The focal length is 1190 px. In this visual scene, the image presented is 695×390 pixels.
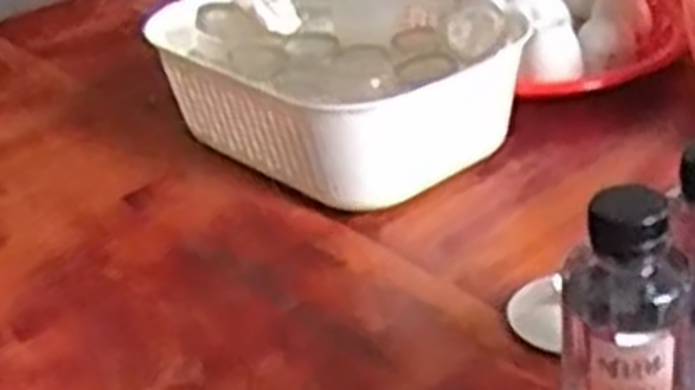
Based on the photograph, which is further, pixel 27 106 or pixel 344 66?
pixel 27 106

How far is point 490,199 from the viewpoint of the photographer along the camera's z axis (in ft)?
2.854

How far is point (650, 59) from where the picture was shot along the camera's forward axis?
1012 millimetres

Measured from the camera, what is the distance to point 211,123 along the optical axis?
931mm

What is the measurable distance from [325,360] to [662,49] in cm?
47.3

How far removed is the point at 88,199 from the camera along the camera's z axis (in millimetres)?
897

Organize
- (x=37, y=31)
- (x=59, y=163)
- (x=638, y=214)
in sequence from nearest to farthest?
(x=638, y=214), (x=59, y=163), (x=37, y=31)

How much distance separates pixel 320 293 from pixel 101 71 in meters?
0.450

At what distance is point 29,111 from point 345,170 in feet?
1.225

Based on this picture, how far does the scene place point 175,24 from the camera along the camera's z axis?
96.6 cm

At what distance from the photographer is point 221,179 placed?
36.28 inches

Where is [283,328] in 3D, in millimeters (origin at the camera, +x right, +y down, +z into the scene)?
(-40, 84, 748)

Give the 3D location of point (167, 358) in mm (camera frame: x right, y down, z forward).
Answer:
(-110, 100, 728)

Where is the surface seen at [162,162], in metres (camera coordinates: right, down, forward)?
(-0.146, -0.026, 0.941)

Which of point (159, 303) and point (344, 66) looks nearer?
point (159, 303)

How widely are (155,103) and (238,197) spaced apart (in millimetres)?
174

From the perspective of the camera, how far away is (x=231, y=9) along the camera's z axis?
0.967 m

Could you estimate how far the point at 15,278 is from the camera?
0.827 metres

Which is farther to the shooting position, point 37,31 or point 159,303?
point 37,31

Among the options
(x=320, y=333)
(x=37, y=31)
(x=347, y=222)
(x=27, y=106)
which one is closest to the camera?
(x=320, y=333)

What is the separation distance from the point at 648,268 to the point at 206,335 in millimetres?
345

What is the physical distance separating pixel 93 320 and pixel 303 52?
0.291 metres

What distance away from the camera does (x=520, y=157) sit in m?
0.923
